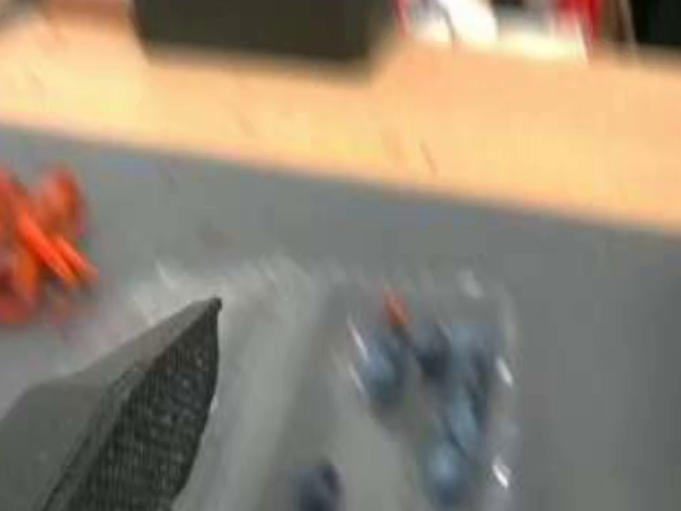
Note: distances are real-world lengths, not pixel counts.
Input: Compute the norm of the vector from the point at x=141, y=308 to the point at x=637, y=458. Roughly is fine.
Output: Approximately 272mm.
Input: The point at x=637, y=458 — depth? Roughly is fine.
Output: Roughly 301mm.
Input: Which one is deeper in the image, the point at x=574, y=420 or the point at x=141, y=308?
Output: The point at x=141, y=308 is the farther one.
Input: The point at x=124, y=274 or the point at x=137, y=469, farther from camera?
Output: I'd go with the point at x=124, y=274.
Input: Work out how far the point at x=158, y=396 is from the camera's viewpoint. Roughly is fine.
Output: Roughly 100mm.
